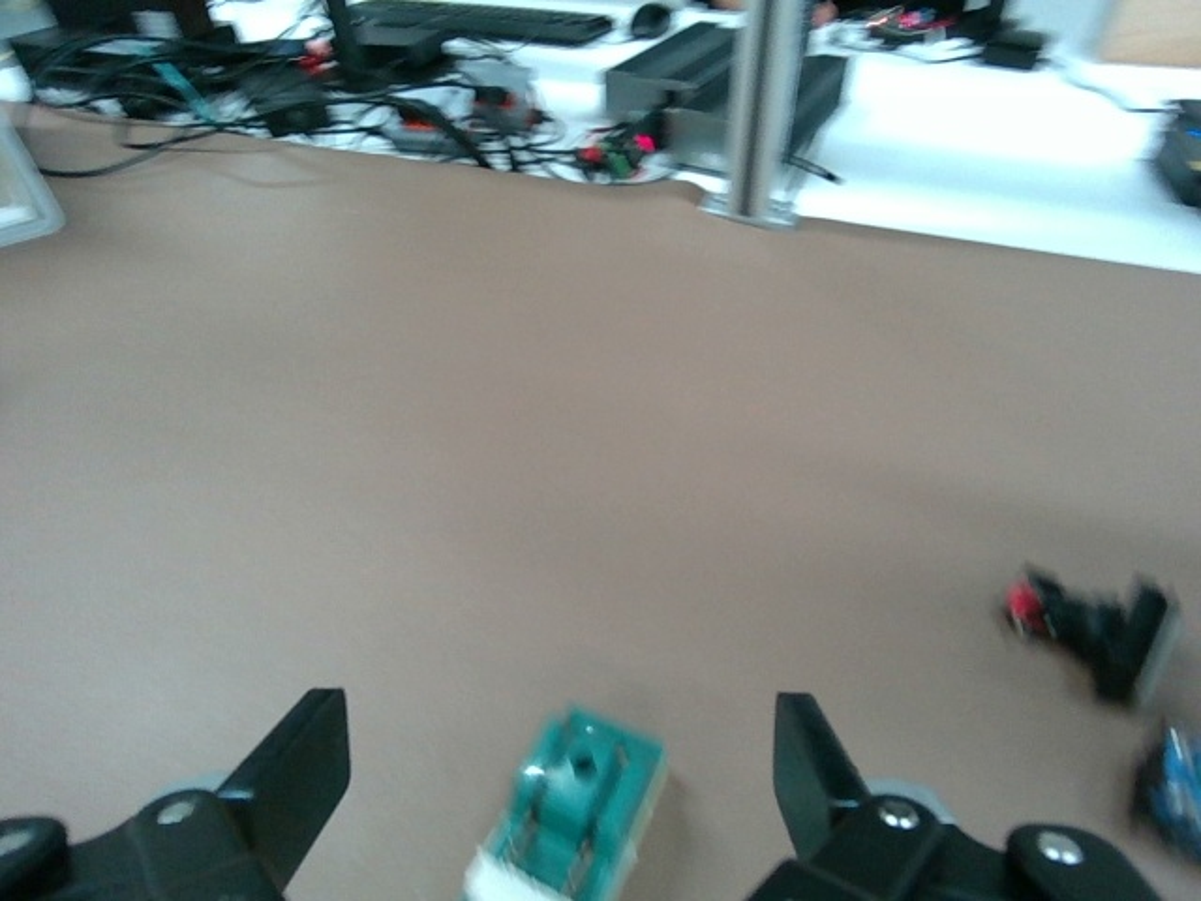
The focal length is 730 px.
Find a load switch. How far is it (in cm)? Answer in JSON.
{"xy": [573, 817], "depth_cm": 25.4}
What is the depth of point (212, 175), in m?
0.77
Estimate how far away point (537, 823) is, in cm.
26.1
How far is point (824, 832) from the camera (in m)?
0.11
